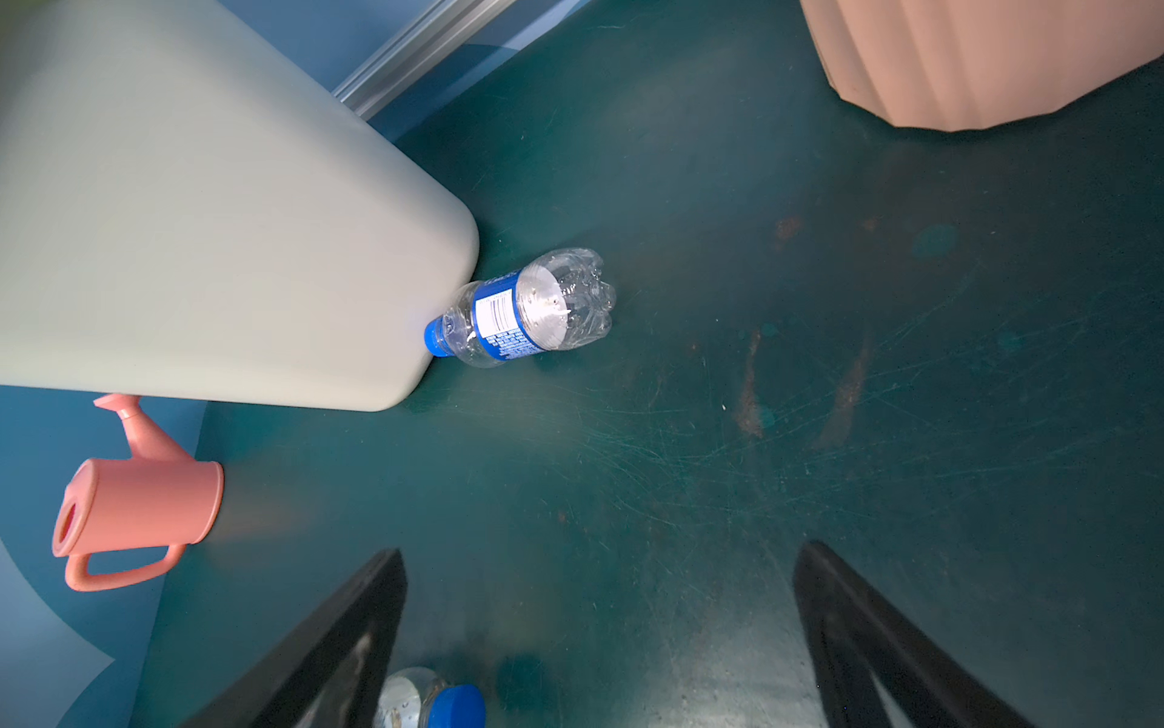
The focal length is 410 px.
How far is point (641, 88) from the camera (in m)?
0.333
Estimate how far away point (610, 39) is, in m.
0.369
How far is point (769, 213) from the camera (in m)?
0.250
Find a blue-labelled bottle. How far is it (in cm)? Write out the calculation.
Location: (539, 309)
Edge pixels: (504, 276), (534, 353)
Size in the image = sqrt((534 - 504)^2 + (353 - 276)^2) = 83 px
True size ≈ 5.2 cm
Depth = focal length * true size / size in the image = 410 * 5.2 / 83 = 25.7 cm
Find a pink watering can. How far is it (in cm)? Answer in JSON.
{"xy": [143, 502], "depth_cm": 46.0}
